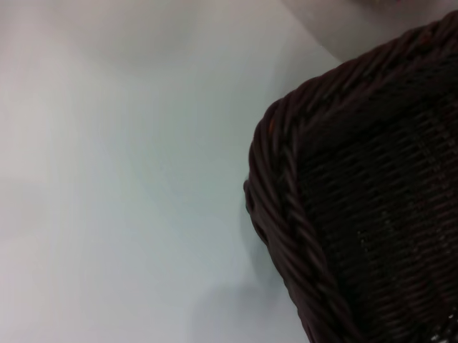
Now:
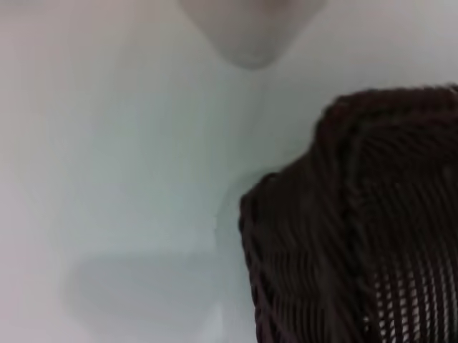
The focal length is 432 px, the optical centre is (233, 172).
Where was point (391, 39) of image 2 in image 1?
out of view
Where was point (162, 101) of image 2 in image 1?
hidden
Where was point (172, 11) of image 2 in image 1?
[308, 41]
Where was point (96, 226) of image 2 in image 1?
[246, 261]
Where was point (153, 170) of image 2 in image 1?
hidden
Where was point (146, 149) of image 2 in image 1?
hidden
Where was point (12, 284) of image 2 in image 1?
[173, 320]
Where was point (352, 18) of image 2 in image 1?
out of view
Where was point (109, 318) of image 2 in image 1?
out of view
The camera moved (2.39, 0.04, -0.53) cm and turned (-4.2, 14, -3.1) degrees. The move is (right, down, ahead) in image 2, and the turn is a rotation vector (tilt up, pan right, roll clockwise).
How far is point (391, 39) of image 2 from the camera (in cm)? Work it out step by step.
Same point in image 1: out of view, so can't triangulate
Depth ≈ 37.2 cm
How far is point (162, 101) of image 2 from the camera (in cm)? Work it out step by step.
Same point in image 1: hidden, so can't triangulate
Depth ≈ 27.4 cm
